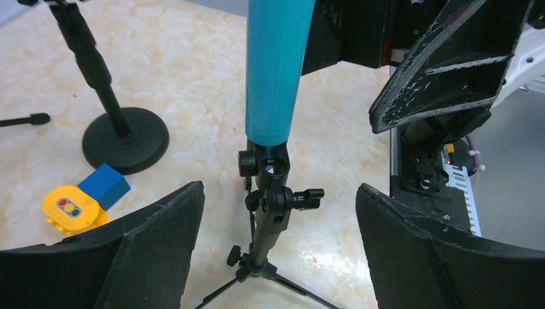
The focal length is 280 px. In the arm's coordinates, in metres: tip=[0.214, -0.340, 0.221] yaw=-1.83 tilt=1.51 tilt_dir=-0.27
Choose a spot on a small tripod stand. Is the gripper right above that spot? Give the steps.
Small tripod stand: pixel (271, 202)
Spot straight below the gripper: (271, 213)
Gap right in the picture ≈ -0.001 m
Gap up in the picture ≈ 0.003 m
Picture right, in the arm's axes = (cos(yaw), sin(yaw)) = (cos(-1.83), sin(-1.83)) = (-0.256, -0.967)
Picture up, in the arm's axes = (-sin(yaw), cos(yaw)) = (0.967, -0.256)
Move = gap right × picture right + gap up × picture up = -0.001 × (-0.256, -0.967) + 0.003 × (0.967, -0.256) = (0.003, 0.000) m
Target = tip + move = (0.214, -0.340) + (0.003, 0.000) = (0.217, -0.340) m
Length of the move = √(0.003² + 0.000²) = 0.003 m
Lined up (within 0.02 m)? 0.003 < 0.02, so yes
